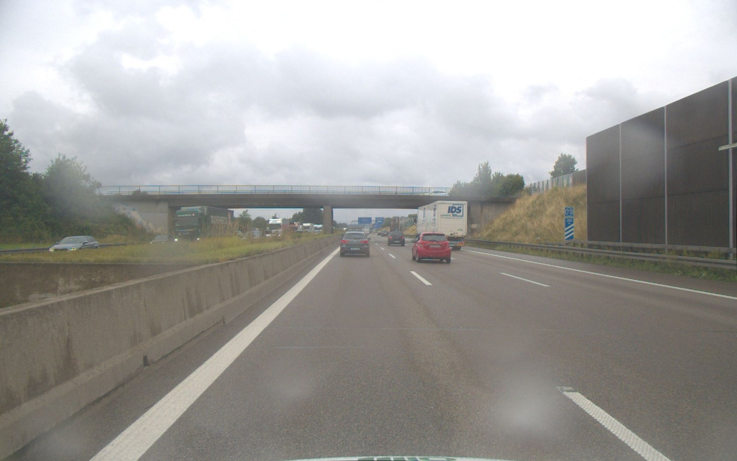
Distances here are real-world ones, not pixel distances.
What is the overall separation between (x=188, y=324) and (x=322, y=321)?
309 cm

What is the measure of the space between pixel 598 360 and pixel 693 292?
11104 millimetres

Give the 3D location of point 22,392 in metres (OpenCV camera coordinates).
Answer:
(-2.35, 1.06, 4.14)

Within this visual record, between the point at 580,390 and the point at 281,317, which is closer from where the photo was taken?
the point at 580,390

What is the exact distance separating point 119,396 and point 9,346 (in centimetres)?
169

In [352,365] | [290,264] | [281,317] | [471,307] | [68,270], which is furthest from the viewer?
[290,264]

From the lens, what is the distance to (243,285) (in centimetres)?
1189

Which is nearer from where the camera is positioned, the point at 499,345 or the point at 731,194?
the point at 499,345

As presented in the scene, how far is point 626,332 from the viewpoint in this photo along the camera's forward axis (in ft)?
32.5

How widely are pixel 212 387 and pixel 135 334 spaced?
3.04 feet

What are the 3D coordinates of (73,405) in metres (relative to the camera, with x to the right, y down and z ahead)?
(-2.26, 1.28, 4.65)

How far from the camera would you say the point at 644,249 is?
29382 millimetres

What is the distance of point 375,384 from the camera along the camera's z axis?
6.32 meters

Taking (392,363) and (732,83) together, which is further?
(732,83)

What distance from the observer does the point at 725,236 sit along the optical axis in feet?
79.4

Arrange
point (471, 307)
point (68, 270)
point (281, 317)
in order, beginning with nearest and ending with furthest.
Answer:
point (68, 270) → point (281, 317) → point (471, 307)

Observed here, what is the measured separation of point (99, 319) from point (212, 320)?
366cm

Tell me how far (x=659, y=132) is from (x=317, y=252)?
59.6ft

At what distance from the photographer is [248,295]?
39.9ft

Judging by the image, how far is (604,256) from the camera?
1293 inches

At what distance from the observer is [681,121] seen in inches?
1078

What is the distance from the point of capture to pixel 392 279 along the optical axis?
20535 millimetres

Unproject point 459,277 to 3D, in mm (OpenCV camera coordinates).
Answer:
(2976, 1680, 21664)
